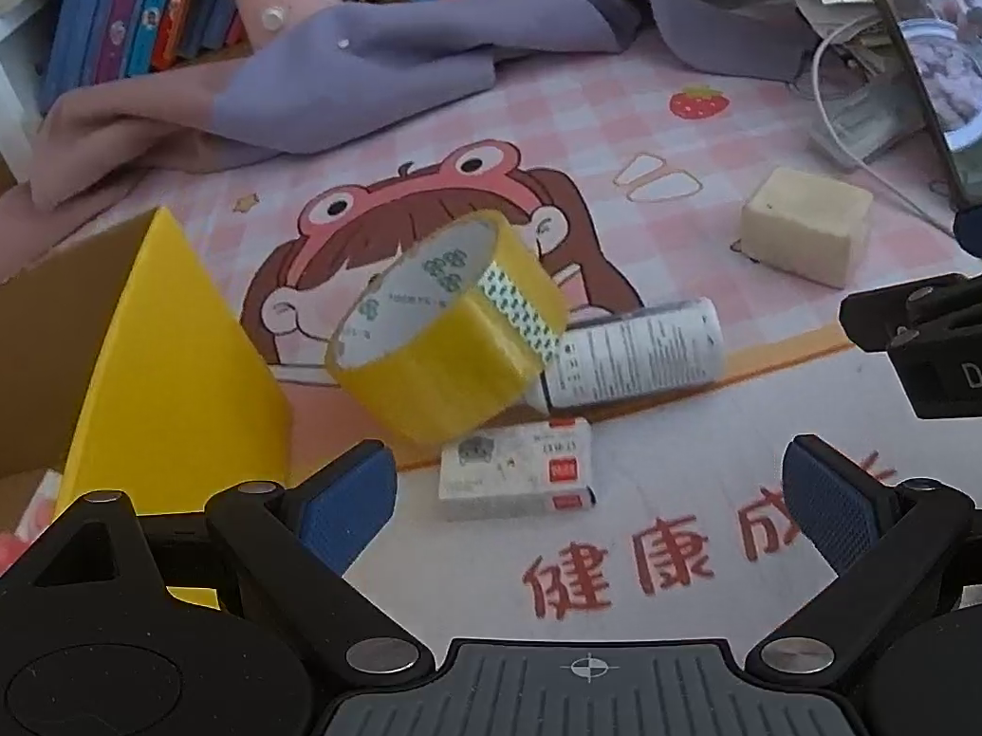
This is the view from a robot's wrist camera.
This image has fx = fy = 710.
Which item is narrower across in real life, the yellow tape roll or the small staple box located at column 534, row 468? small staple box
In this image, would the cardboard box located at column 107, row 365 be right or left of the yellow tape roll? left
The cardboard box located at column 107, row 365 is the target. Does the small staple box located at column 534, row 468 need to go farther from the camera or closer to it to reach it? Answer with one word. closer
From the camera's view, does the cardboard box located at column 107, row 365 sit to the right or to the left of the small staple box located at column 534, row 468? left
